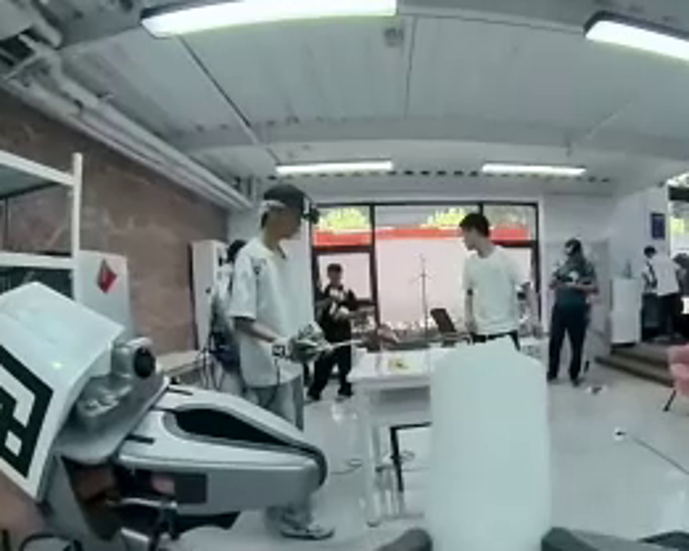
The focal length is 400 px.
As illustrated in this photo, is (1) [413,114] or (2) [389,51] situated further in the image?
(1) [413,114]

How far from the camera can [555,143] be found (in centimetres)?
356.8

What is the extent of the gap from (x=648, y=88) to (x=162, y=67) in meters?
3.713

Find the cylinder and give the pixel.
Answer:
[489, 507]

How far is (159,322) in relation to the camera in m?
3.914

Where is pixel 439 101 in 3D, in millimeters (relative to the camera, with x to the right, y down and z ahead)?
(753, -1552, 3373)

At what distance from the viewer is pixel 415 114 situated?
3.662 metres

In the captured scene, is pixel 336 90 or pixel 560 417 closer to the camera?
pixel 560 417

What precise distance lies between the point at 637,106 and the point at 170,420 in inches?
160.53

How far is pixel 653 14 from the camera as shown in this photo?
174.4cm

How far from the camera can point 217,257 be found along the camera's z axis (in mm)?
4678

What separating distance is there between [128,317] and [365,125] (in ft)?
8.488

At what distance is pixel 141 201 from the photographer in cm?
376.5

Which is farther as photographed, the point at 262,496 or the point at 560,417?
the point at 560,417

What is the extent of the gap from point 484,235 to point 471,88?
50.01 inches

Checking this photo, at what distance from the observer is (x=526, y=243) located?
4572mm

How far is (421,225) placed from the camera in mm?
4889

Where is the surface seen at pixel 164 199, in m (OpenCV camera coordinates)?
(-1.820, -0.777, 4.172)
